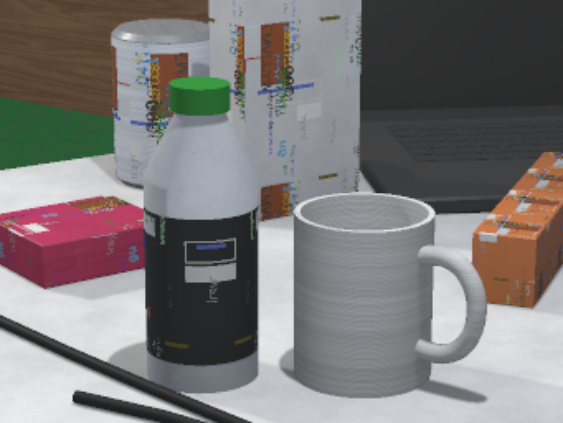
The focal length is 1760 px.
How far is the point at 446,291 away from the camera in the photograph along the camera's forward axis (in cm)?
103.5

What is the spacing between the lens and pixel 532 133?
1.36 meters

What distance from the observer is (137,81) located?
1.22m

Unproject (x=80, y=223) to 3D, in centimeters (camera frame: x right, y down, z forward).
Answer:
(-12.1, 0.8, 107.3)

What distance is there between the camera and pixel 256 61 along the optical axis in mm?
1139

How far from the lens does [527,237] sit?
996mm

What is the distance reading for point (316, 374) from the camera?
884 mm

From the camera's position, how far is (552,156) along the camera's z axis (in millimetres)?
1172

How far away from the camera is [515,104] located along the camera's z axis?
4.636ft

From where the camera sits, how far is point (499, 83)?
1.41 m
